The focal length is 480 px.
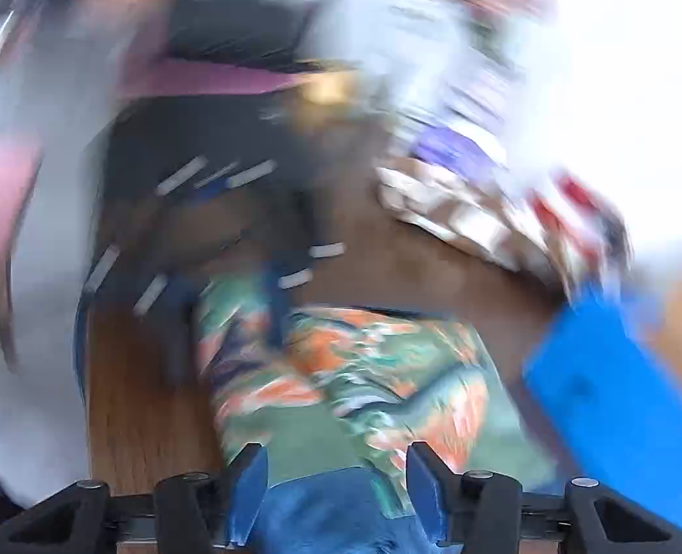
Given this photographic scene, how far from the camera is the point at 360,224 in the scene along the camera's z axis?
0.48m

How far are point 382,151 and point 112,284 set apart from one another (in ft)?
1.85

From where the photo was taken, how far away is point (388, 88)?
2.770 feet

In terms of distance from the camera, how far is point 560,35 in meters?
0.93

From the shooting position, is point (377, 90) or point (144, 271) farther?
point (377, 90)

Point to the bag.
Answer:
[344, 388]

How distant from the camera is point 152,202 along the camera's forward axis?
0.22 metres

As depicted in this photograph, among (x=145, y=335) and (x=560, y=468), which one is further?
(x=560, y=468)

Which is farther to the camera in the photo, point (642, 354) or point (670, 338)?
point (670, 338)

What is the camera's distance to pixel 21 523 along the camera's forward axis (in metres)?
0.06

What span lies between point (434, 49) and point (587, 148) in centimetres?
36.6

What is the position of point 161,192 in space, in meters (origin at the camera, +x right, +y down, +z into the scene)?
(-0.086, -0.042, 0.220)

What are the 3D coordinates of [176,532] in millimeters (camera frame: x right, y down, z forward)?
(-27, 41, 68)

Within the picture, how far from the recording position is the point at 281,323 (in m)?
0.27

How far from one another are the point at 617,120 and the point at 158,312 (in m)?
0.91

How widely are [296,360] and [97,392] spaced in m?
0.11

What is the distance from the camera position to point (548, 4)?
2.522 ft

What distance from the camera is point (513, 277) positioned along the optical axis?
0.59 m
